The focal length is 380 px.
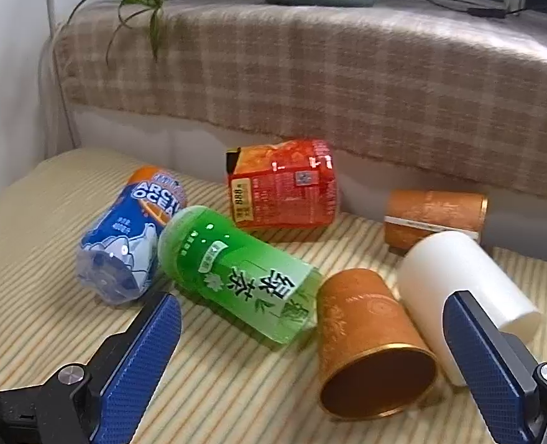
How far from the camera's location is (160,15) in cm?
37.3

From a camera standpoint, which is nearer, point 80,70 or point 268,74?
point 268,74

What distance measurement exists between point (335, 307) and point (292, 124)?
0.702 ft

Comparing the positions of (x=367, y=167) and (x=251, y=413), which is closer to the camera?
(x=251, y=413)

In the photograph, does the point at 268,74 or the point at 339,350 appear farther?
the point at 268,74

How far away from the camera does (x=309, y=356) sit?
0.26m

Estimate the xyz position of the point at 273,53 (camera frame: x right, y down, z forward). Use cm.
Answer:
(-0.2, -16.1, 34.2)

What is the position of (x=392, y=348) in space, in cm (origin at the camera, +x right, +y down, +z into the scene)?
(5.8, 6.4, 17.9)

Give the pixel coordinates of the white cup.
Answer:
[465,282]

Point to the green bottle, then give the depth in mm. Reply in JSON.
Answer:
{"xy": [238, 276], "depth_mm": 249}

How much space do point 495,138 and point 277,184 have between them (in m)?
0.19

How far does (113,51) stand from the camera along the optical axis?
0.43 metres

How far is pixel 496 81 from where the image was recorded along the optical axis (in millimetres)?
259

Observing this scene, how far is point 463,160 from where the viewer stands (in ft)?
1.02

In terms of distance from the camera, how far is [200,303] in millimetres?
298

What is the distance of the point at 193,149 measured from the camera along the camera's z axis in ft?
1.52

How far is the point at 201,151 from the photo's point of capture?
458 mm

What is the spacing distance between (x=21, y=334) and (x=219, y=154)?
295mm

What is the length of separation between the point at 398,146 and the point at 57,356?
0.34 meters

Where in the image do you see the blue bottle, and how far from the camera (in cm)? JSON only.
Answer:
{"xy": [126, 239], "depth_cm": 27.1}
